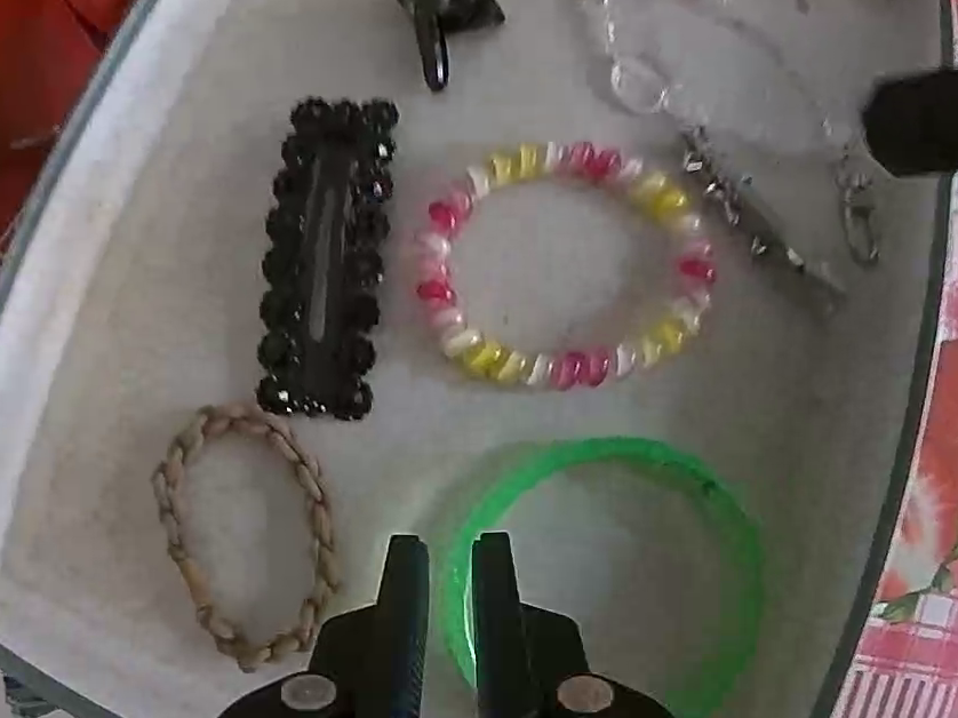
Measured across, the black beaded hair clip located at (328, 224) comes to 27 millimetres.
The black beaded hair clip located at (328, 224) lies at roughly 159 millimetres from the camera.
